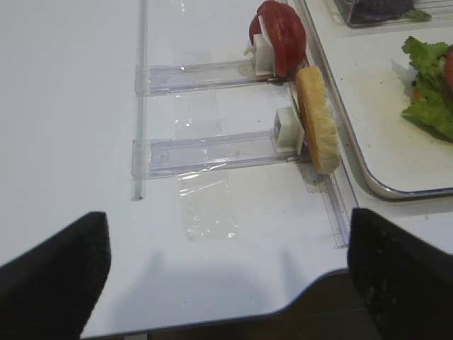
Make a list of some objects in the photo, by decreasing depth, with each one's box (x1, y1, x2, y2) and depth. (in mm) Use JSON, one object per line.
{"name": "green lettuce", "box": [403, 10, 432, 21], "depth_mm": 424}
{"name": "clear tape", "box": [174, 90, 222, 140], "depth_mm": 355}
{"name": "white plastic block", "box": [253, 34, 274, 76], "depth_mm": 354}
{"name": "red tomato", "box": [249, 0, 306, 77], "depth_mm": 334}
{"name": "green lettuce", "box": [403, 37, 453, 140], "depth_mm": 321}
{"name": "metal tray", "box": [301, 0, 453, 200], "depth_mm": 319}
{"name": "white plastic block", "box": [273, 106, 305, 155], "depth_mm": 299}
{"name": "clear tape", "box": [178, 171, 239, 242], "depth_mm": 299}
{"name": "bread bun", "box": [296, 66, 340, 174], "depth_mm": 243}

